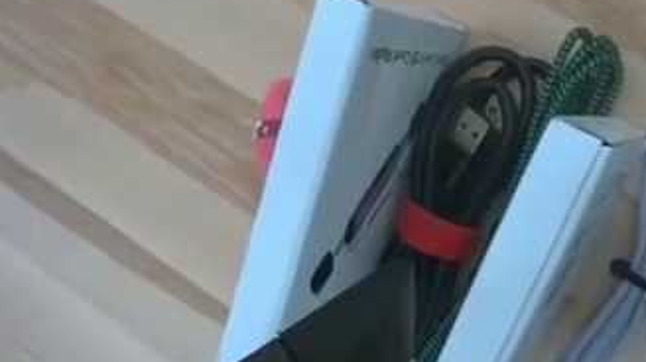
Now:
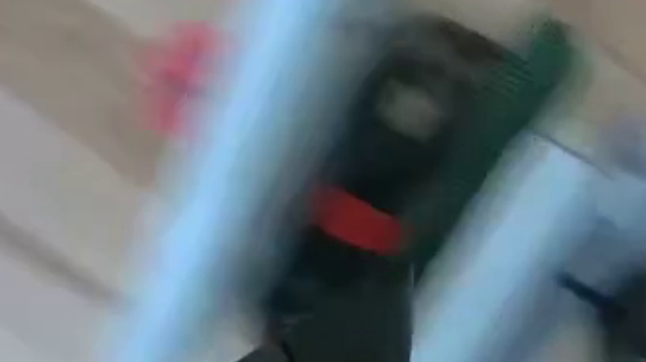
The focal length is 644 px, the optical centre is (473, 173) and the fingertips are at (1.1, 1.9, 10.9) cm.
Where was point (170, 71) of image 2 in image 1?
[271, 120]
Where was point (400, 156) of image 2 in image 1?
[466, 171]
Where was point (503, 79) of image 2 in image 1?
[552, 93]
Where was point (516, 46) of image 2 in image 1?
[560, 62]
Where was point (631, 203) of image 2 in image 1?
out of view
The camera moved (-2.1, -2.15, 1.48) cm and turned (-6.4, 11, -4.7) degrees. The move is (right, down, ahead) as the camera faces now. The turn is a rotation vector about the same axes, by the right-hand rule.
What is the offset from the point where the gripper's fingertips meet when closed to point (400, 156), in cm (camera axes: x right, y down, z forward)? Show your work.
Match in image 1: (466, 171)
Lens distortion: small
Corrected for the turn = (466, 171) rotated by (6.4, -11, 4.7) degrees = (343, 92)
Disparity in y = 92 - 156 = -64 px
Pixels from centre = 92 - 173 = -81 px
Depth = (focal length * move down - pixels from centre * move ahead) / disparity = (644 * (-2.15) - (-81) * 1.48) / (-64) = (-1384.6 - (-119.88)) / (-64) = -1264.72 / (-64) = 19.8 cm
Right of the camera = (x - centre x) * depth / focal length = (400 - 473) * 19.8 / 644 = -2.2 cm
Down from the camera = (y - centre y) * depth / focal length = (156 - 173) * 19.8 / 644 = -0.5 cm
Offset = (right, down, depth) - fingertips = (-2.2, -0.5, 19.8) - (1.1, 1.9, 10.9) = (-3.3, -2.4, 8.9) cm
Between the fingers? no
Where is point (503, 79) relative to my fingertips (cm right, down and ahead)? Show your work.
Match in image 1: (552, 93)
Lens distortion: small
Corrected for the turn = (552, 93) rotated by (6.4, -11, 4.7) degrees = (438, 21)
Disparity in x = 438 - 503 = -65 px
Pixels from centre = 438 - 473 = -35 px
Depth = (focal length * move right - pixels from centre * move ahead) / disparity = (644 * (-2.1) - (-35) * 1.48) / (-65) = (-1352.4 - (-51.8)) / (-65) = -1300.6 / (-65) = 20.0 cm
Right of the camera = (x - centre x) * depth / focal length = (503 - 473) * 20.0 / 644 = 0.9 cm
Down from the camera = (y - centre y) * depth / focal length = (79 - 173) * 20.0 / 644 = -2.9 cm
Offset = (right, down, depth) - fingertips = (0.9, -2.9, 20.0) - (1.1, 1.9, 10.9) = (-0.2, -4.8, 9.1) cm
Between the fingers? no
